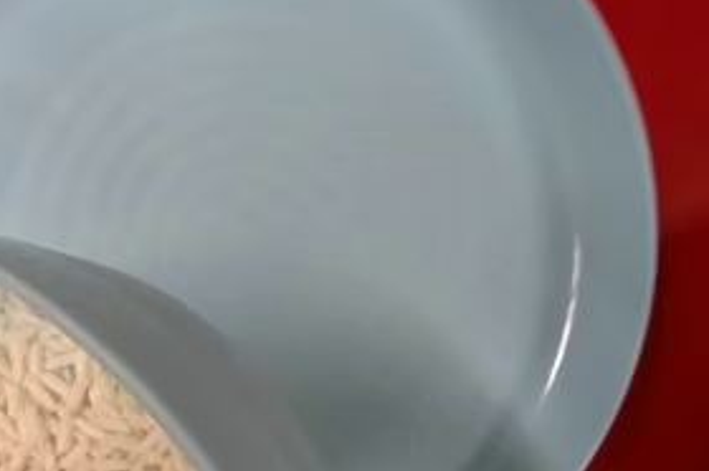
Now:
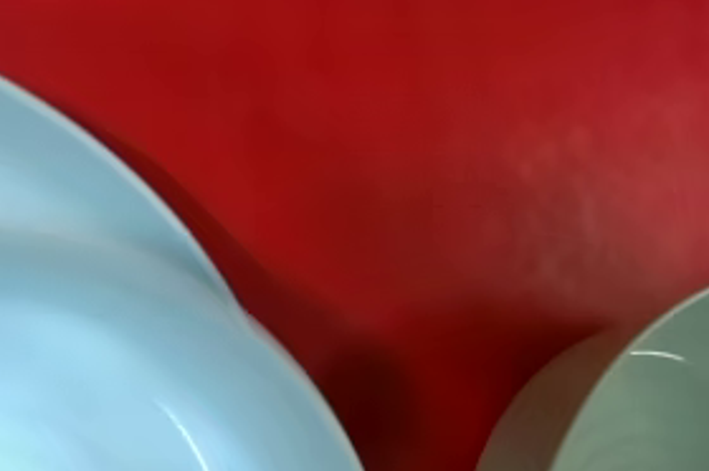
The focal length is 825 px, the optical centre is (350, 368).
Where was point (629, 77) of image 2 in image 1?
out of view
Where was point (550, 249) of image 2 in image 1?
out of view
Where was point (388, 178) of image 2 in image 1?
out of view
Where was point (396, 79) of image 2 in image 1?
out of view
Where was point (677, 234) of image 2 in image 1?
out of view
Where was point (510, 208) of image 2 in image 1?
out of view
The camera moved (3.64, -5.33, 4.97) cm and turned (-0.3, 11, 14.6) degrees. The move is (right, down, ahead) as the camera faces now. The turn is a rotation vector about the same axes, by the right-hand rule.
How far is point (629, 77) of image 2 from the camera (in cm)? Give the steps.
In image 1: out of view, so can't triangulate
Depth ≈ 19.5 cm
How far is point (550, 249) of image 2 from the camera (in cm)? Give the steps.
In image 1: out of view, so can't triangulate
Depth ≈ 19.0 cm
